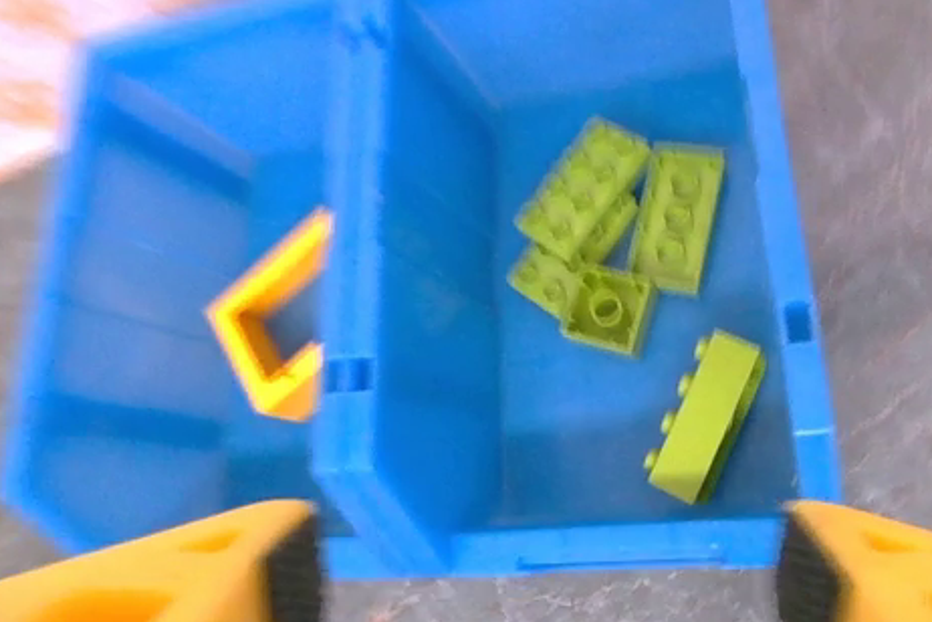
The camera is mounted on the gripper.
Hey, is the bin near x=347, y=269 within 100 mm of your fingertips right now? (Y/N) N
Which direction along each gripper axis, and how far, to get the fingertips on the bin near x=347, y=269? left by 71 mm, down by 59 mm, forward by 177 mm
